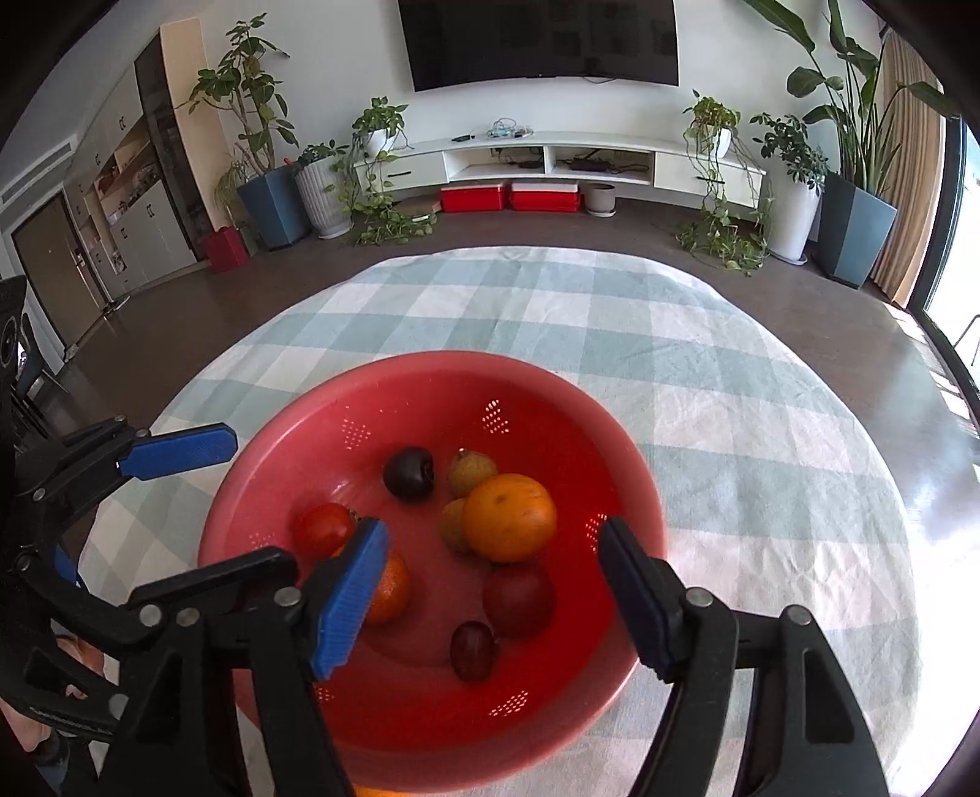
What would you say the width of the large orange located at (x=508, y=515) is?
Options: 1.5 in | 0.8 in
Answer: 1.5 in
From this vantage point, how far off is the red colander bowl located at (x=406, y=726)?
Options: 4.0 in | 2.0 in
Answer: 4.0 in
